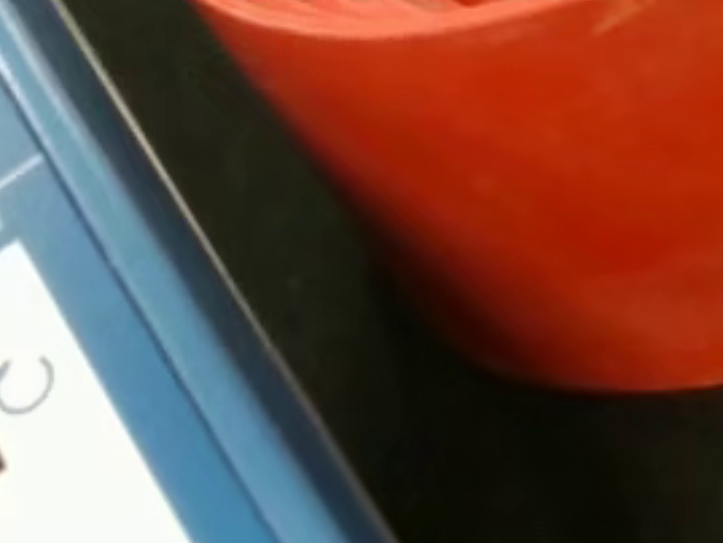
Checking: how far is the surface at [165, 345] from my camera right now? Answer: 4.6 inches.
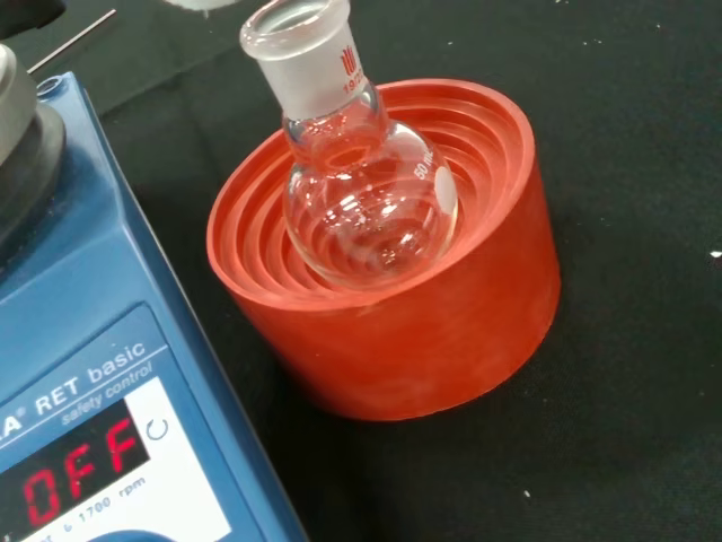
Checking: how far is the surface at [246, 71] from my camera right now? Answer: 14.7 inches.
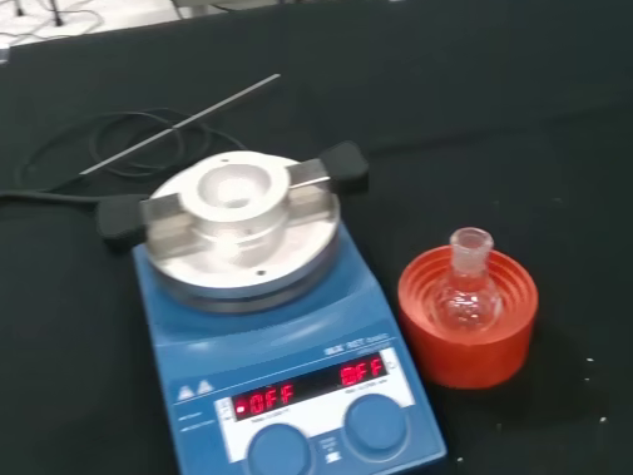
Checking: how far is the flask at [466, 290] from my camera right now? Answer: 20.8 inches.
